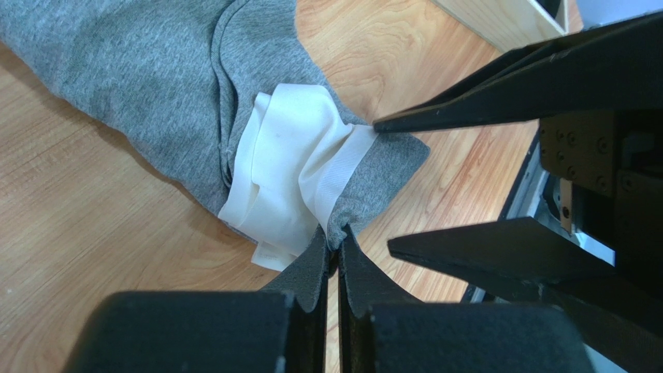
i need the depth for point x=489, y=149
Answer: 30.0cm
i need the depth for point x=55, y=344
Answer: 11.2cm
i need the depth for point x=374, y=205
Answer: 14.3cm
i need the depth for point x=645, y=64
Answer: 8.2cm
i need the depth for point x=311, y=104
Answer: 15.1cm
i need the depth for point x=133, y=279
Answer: 12.7cm
